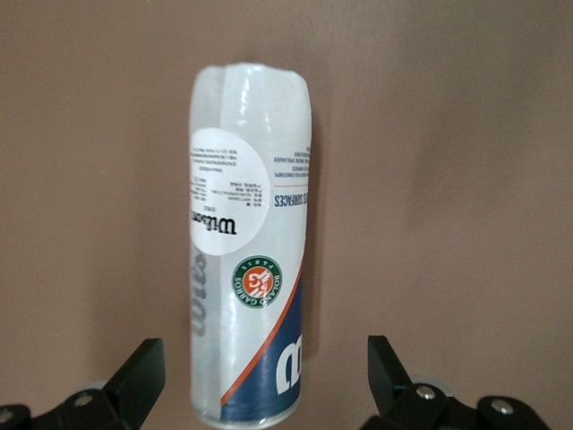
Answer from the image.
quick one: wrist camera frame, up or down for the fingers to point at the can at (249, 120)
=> up
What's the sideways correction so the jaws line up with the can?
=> left by 9 millimeters
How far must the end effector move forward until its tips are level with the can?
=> approximately 27 millimeters
